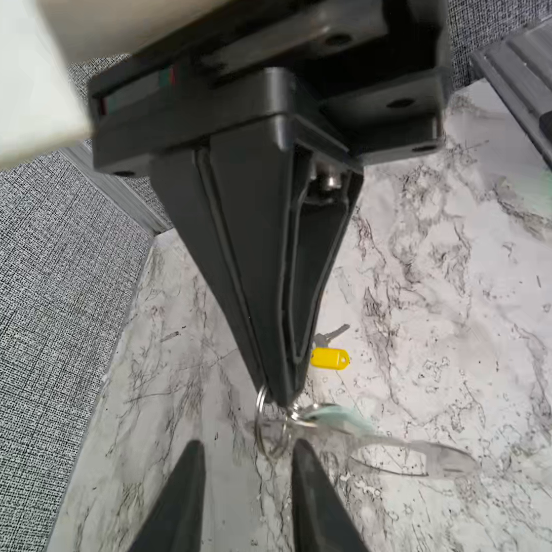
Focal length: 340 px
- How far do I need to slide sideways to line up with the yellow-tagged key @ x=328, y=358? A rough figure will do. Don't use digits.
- Four inches to the right
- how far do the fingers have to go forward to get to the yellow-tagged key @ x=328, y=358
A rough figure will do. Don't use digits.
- Ten inches
